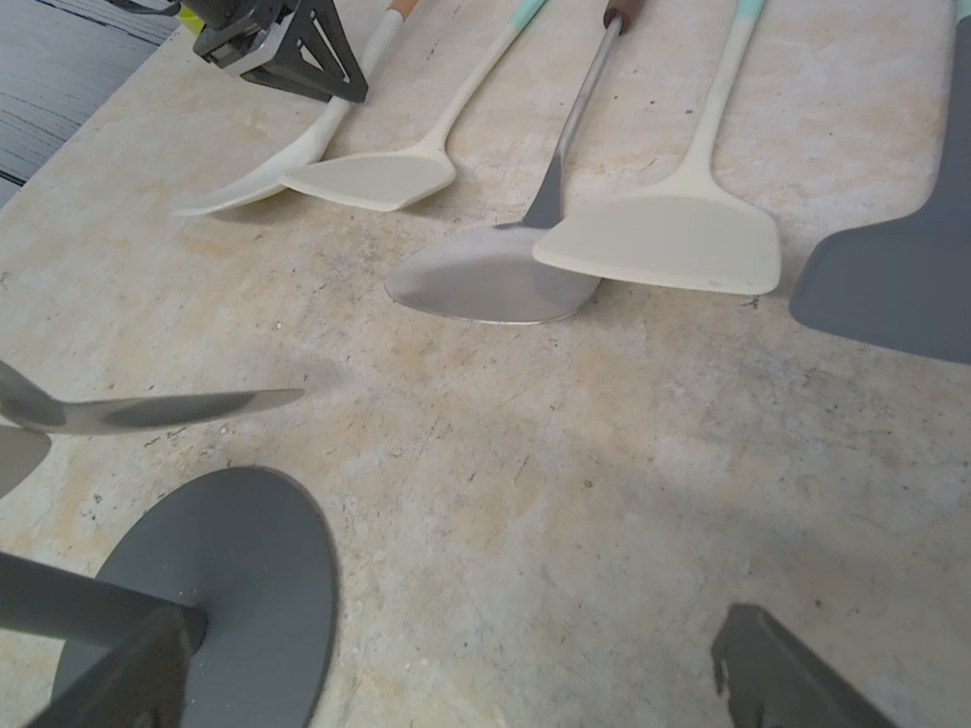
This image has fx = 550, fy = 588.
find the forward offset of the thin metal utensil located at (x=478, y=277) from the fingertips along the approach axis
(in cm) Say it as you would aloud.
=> seventeen centimetres
